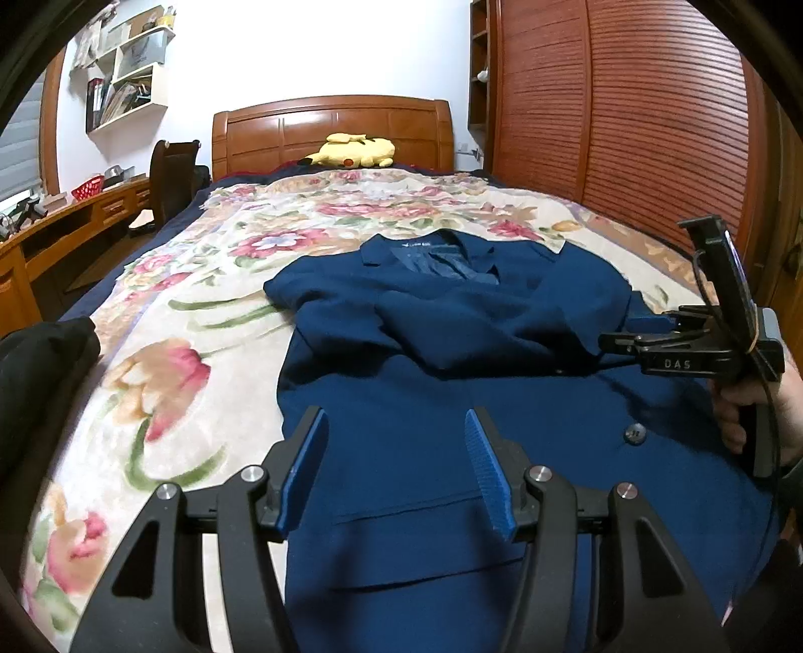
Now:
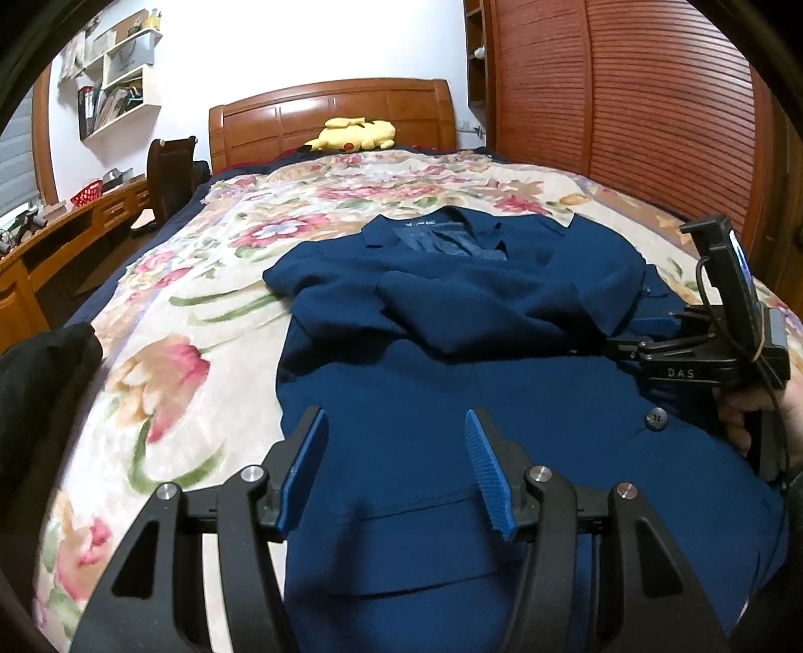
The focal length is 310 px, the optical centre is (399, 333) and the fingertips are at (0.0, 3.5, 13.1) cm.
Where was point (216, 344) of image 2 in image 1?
[216, 350]
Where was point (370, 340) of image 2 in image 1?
[369, 355]
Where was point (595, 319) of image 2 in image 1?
[582, 340]
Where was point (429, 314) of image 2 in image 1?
[424, 332]
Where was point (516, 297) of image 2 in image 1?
[506, 318]
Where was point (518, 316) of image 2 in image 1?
[508, 337]
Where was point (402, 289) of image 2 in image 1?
[399, 308]
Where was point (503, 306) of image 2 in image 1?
[493, 327]
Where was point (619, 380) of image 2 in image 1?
[607, 397]
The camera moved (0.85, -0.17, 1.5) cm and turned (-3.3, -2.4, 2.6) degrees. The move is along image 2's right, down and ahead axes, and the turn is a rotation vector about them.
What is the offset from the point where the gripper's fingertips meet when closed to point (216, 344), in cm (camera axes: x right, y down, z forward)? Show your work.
Same point in image 1: (216, 350)
Lens distortion: significant, but it mostly cancels in the depth
With the camera's turn undone = (216, 350) rotated by (3.3, 2.4, -2.6) degrees = (234, 340)
Disparity in x = 234 - 216 = 18 px
Pixels from centre = 234 - 399 = -165 px
Depth = (focal length · move right - pixels from centre · move ahead) / disparity = (310 · 0.85 - (-165) · 1.5) / 18 = (263.5 - (-247.5)) / 18 = 511 / 18 = 28.4 cm
Right of the camera ≈ -19.2 cm
Down from the camera ≈ 1.1 cm
From the fingertips = (right, down, depth) - fingertips = (-19.2, 1.1, 28.4) - (0.0, 3.5, 13.1) = (-19.2, -2.4, 15.3) cm
If I closed now, would that point be between the fingertips? no
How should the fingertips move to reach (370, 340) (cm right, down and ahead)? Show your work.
Same point in image 1: (369, 355)
Lens distortion: small
With the camera's turn undone = (369, 355) rotated by (3.3, 2.4, -2.6) degrees = (383, 338)
Disparity in x = 383 - 370 = 13 px
Pixels from centre = 383 - 399 = -16 px
Depth = (focal length · move right - pixels from centre · move ahead) / disparity = (310 · 0.85 - (-16) · 1.5) / 13 = (263.5 - (-24)) / 13 = 287.5 / 13 = 22.1 cm
Right of the camera = (x - centre x) · depth / focal length = (370 - 399) · 22.1 / 310 = -2.1 cm
Down from the camera = (y - centre y) · depth / focal length = (340 - 333) · 22.1 / 310 = 0.5 cm
From the fingertips = (right, down, depth) - fingertips = (-2.1, 0.5, 22.1) - (0.0, 3.5, 13.1) = (-2.1, -3.0, 9.0) cm
If I closed now, would that point be between the fingertips? no
